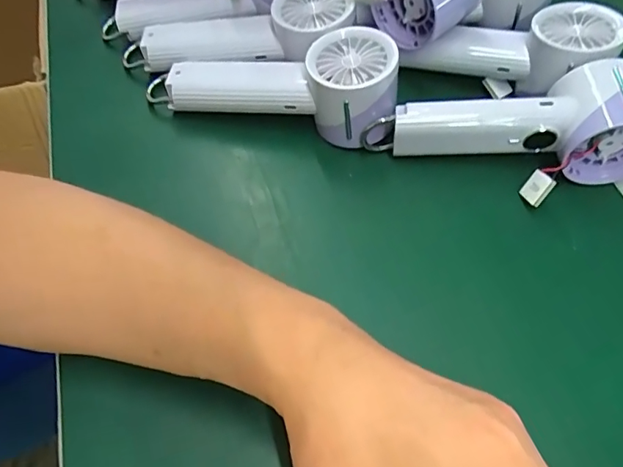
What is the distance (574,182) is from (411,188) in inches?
4.53

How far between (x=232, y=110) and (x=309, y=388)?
0.249 meters

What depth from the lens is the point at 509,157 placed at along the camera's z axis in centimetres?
36.2

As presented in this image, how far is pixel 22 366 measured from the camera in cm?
100.7

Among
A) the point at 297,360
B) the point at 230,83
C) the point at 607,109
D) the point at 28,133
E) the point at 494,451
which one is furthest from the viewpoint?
the point at 28,133

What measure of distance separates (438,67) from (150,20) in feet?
0.800

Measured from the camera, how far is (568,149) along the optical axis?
0.329 m

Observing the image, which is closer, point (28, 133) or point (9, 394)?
point (28, 133)

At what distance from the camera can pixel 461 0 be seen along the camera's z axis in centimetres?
36.8

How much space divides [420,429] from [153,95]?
31.9 centimetres

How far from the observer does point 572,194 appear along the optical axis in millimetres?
351

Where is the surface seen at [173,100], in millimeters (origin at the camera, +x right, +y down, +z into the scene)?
(-106, -103, 377)

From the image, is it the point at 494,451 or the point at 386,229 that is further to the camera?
the point at 386,229

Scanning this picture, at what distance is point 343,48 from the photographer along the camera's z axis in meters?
0.353

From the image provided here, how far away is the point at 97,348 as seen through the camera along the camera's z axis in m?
0.263

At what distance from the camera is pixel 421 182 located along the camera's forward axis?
365mm

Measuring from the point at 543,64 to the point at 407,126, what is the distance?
114 millimetres

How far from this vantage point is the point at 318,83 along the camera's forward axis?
33.7 centimetres

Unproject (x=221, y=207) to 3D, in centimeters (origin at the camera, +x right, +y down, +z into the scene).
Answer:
(-6.7, -1.9, 36.3)

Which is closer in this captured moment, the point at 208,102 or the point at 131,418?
the point at 131,418

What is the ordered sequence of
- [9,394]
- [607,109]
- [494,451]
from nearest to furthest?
1. [494,451]
2. [607,109]
3. [9,394]

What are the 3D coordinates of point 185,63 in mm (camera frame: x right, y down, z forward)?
(-98, -132, 380)

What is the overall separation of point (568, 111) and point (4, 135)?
1.480 ft
